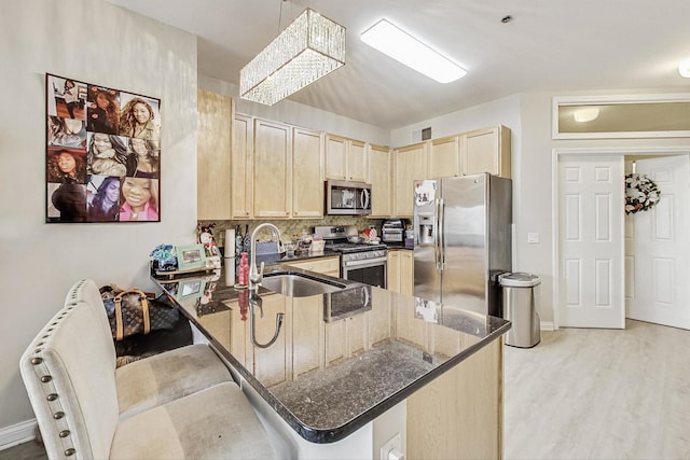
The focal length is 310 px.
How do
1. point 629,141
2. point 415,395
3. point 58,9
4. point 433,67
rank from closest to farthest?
point 415,395
point 58,9
point 433,67
point 629,141

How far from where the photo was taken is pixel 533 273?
376cm

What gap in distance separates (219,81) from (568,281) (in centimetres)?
478

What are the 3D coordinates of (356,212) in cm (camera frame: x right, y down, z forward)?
(15, -24, 423)

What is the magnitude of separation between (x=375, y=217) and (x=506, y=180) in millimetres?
1856

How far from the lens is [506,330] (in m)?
1.18

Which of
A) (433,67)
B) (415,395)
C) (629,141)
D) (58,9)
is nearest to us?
(415,395)

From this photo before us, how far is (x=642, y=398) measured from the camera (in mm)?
2279

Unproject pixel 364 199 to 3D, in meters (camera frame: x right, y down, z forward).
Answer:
(0.28, -0.42, 4.35)

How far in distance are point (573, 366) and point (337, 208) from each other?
2.88 m

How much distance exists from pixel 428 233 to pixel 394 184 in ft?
4.04

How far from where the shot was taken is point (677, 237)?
3.84 meters

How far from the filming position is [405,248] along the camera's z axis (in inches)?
167

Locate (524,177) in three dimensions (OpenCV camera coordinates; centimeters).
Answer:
(218, -64, 376)

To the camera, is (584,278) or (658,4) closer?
(658,4)

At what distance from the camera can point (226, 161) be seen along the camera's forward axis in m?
3.02

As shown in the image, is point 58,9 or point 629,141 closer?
point 58,9

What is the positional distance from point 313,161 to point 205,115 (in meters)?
1.30

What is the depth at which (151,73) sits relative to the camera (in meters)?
2.31

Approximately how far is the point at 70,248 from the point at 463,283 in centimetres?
350

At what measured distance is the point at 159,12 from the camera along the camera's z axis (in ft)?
7.37

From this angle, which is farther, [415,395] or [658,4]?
[658,4]

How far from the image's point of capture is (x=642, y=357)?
9.76 ft
